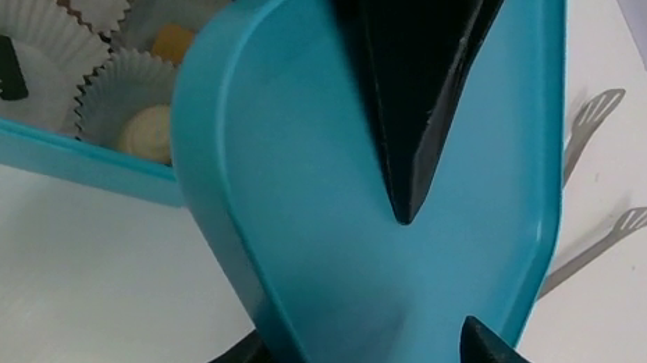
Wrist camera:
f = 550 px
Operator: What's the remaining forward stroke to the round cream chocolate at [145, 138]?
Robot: About 13.1 centimetres
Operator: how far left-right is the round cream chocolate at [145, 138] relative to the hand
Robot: 11.2 centimetres left
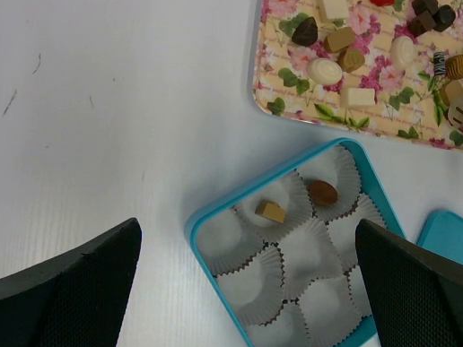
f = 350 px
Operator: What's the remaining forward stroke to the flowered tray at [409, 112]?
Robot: About 24.5 centimetres
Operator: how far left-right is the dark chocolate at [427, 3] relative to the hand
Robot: 20.2 centimetres right
